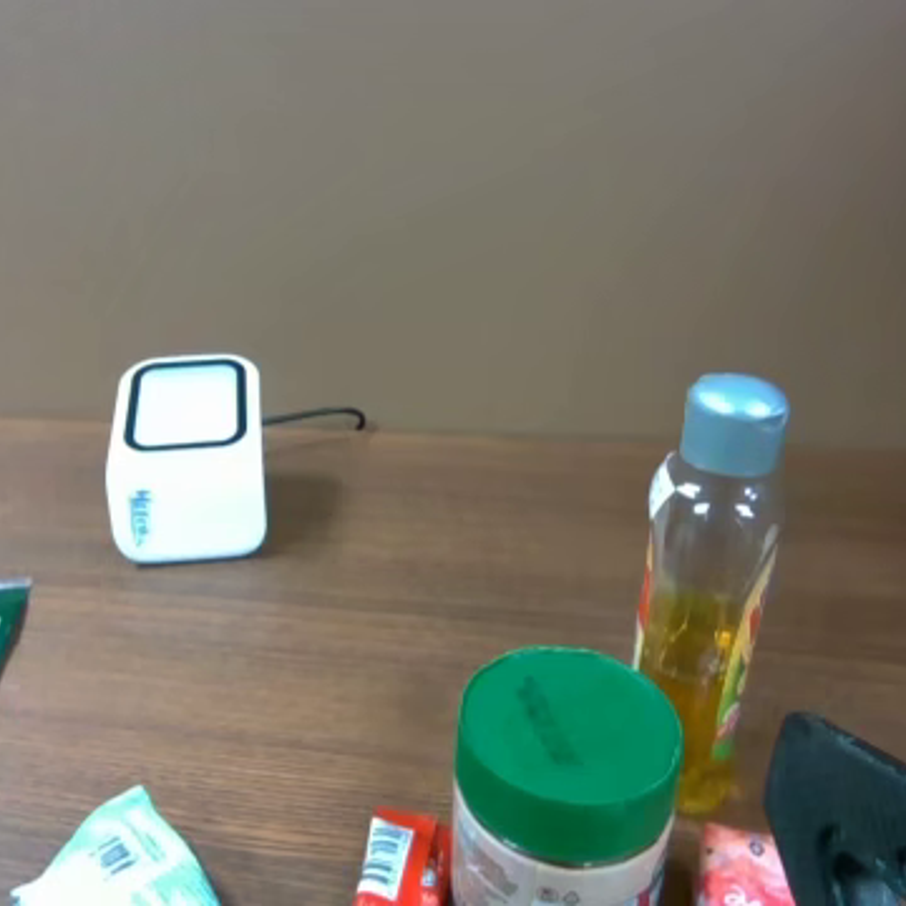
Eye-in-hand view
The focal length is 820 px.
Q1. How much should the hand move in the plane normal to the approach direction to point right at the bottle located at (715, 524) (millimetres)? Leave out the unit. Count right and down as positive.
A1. [114, 65]

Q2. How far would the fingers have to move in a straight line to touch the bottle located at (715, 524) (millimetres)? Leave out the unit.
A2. 213

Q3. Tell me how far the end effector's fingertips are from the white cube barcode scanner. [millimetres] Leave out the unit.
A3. 372

